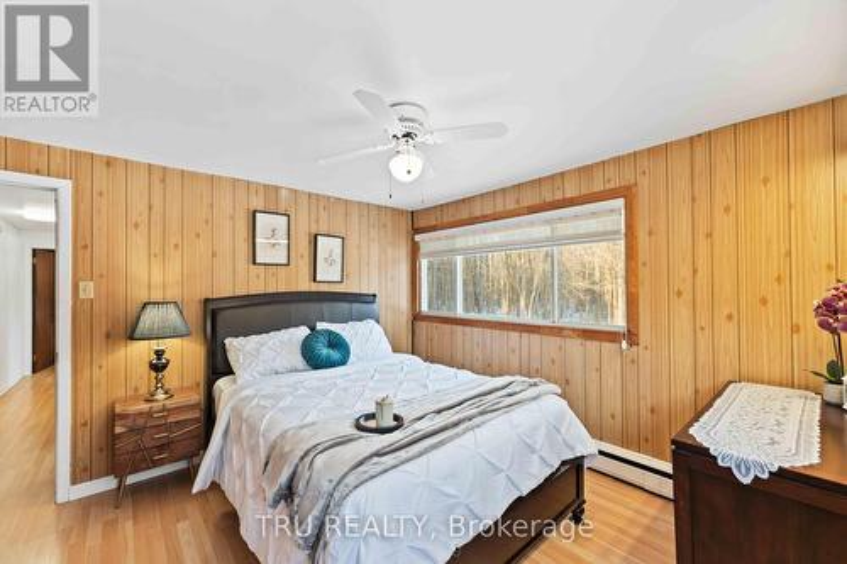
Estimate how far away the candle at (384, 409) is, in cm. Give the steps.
Opposite edges: (384, 396), (386, 427)
Actual size ≈ 15.1 cm
Size in the image = √((386 - 384)² + (427 - 396)²) = 31 px
Focal length ≈ 370 px
Depth = focal length × actual size / size in the image = 370 × 15.1 / 31 = 180.2 cm
